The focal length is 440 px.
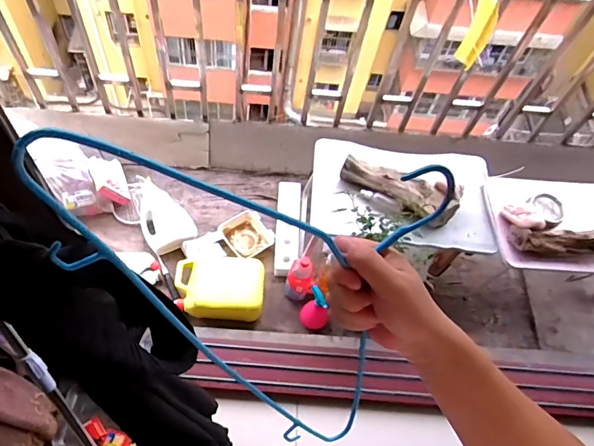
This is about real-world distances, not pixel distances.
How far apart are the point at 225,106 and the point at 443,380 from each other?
4.873 ft

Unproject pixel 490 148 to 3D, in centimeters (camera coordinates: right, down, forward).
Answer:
(70.0, -26.1, 175.4)

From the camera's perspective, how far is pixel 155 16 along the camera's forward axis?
1.452 metres

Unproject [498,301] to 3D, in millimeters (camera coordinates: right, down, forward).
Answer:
(705, 284, 1617)

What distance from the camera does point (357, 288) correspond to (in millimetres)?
354

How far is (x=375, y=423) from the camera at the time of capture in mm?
1441

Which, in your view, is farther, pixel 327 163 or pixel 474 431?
pixel 327 163

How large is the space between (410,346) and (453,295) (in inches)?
49.92

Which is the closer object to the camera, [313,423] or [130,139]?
[313,423]

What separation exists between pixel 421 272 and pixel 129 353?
1099 millimetres

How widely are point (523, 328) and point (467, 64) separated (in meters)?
0.917

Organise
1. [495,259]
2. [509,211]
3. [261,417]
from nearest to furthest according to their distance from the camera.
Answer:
1. [261,417]
2. [509,211]
3. [495,259]

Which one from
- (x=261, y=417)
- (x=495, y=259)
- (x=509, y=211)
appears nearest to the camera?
(x=261, y=417)

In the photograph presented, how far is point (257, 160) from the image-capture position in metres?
1.802

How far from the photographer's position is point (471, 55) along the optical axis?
1.539m

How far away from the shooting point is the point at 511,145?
5.769 feet

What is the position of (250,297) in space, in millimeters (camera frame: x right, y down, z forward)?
(-155, 245, 1424)

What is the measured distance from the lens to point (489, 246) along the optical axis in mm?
1446

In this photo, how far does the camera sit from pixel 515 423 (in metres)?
0.357

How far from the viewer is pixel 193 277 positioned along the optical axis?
4.820 ft

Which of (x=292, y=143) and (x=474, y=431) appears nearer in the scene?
(x=474, y=431)

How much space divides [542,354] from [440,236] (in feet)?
1.709

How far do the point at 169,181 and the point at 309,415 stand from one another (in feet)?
3.347
